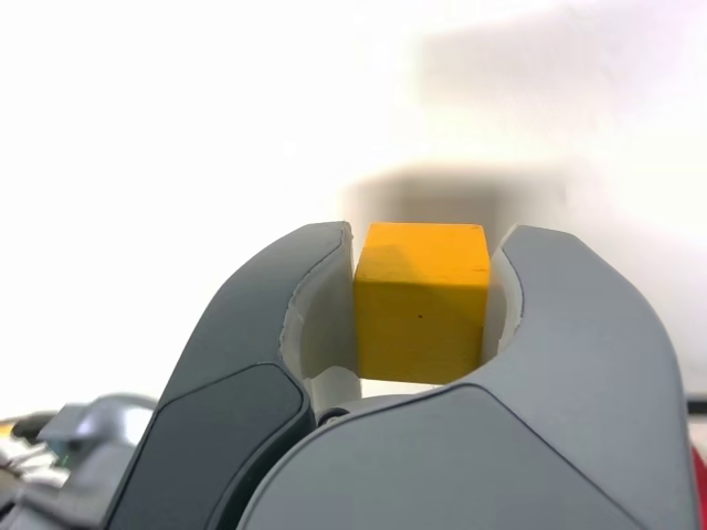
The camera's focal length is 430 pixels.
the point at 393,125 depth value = 189 mm
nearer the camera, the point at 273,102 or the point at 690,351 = the point at 273,102
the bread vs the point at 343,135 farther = can't see any bread
